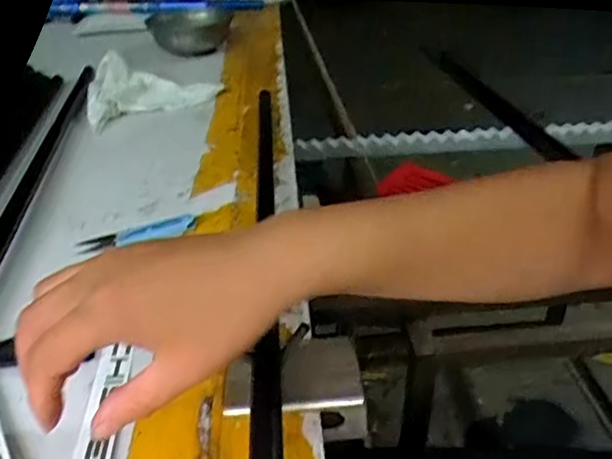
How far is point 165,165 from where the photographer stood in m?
0.60

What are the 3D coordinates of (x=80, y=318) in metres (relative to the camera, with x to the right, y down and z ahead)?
(-0.095, 0.037, 0.235)

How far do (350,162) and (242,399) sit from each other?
73.9 centimetres

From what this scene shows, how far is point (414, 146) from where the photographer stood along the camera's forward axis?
96.5 centimetres

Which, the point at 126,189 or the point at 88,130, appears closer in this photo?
the point at 126,189

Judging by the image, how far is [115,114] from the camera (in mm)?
713

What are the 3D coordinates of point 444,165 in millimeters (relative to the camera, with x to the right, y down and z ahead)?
(266, -122, 1064)

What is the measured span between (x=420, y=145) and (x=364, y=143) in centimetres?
9.7

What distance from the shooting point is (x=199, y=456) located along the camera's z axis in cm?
30.7

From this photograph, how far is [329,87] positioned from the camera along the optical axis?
1.48 m

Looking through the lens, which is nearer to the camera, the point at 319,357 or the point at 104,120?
the point at 319,357

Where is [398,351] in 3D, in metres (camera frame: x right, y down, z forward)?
(0.102, 0.135, 0.616)

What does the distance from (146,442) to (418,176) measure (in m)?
0.93

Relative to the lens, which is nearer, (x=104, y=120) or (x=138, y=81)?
(x=104, y=120)

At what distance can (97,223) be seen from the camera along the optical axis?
1.686ft

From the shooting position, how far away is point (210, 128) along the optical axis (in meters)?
0.67

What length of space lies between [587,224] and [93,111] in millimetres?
595

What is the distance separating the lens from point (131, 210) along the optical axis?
530mm

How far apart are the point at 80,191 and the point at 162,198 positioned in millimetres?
86

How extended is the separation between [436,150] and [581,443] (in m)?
0.67

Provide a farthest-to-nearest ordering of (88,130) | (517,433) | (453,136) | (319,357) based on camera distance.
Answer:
(517,433) → (453,136) → (88,130) → (319,357)

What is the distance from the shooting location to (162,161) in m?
0.61

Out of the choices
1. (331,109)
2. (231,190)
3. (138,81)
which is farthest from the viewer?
(331,109)
